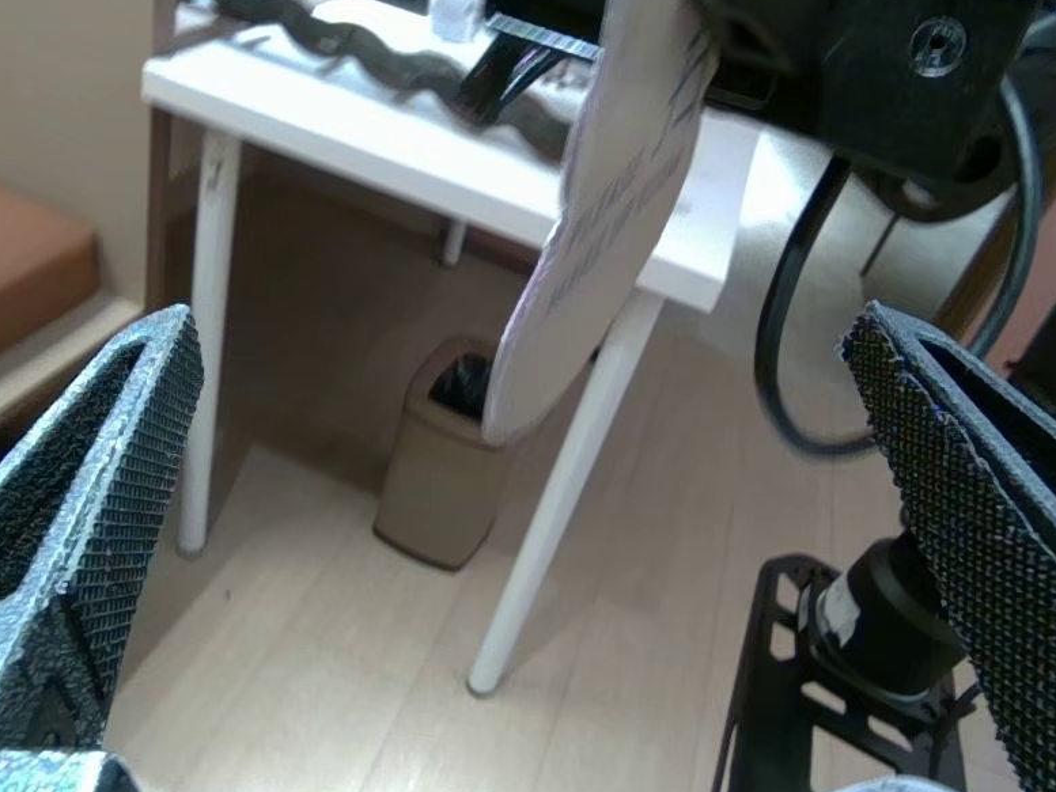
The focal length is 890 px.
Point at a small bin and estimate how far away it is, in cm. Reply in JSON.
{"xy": [447, 470], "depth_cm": 126.1}
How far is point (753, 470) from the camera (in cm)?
179.4
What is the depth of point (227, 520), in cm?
135.3
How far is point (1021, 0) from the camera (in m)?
0.17
